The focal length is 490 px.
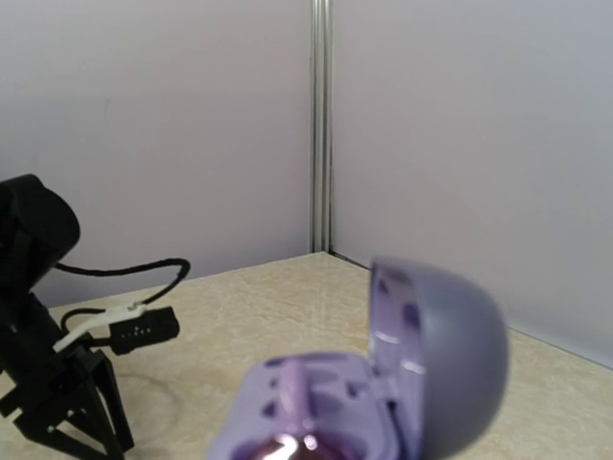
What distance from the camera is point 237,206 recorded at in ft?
2.987

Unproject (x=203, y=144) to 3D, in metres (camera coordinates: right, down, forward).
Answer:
(-0.179, -0.150, 0.842)

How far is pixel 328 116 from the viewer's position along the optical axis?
0.955m

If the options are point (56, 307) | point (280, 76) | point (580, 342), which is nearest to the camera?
point (580, 342)

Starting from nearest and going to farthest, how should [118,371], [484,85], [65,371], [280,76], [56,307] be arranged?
1. [65,371]
2. [118,371]
3. [484,85]
4. [56,307]
5. [280,76]

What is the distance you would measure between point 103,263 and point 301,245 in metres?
0.404

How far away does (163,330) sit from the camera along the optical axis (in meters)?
0.366

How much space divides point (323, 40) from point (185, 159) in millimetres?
353

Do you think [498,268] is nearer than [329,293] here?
Yes

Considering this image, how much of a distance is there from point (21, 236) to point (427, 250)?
633 mm

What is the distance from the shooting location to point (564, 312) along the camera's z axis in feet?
1.994

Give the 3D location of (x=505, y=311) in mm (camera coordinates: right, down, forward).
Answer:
(292, 120, 688)

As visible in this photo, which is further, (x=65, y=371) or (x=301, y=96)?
(x=301, y=96)

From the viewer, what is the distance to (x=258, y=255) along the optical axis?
3.154 feet

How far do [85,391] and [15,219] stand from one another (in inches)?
5.25

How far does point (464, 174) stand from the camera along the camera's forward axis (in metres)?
0.718

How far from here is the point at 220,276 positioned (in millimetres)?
842

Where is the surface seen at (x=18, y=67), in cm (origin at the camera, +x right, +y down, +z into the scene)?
(-42.2, -24.0, 64.0)

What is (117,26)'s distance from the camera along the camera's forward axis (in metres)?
0.708

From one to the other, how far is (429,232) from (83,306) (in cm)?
55.9

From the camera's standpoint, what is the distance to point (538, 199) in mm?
620

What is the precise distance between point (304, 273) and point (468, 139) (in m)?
0.357

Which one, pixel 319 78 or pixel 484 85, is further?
pixel 319 78
